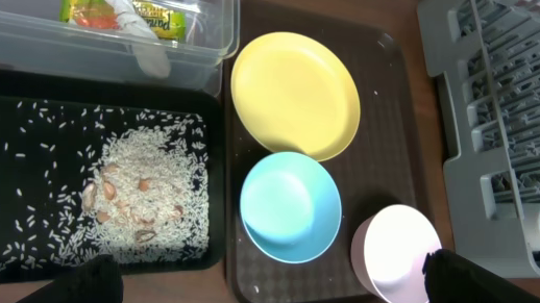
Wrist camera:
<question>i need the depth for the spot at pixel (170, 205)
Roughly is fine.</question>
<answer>0.36 m.</answer>
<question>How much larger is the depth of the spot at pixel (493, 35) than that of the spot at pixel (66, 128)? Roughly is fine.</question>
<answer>0.28 m.</answer>
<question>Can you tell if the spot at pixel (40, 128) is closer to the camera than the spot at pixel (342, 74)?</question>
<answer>Yes.</answer>
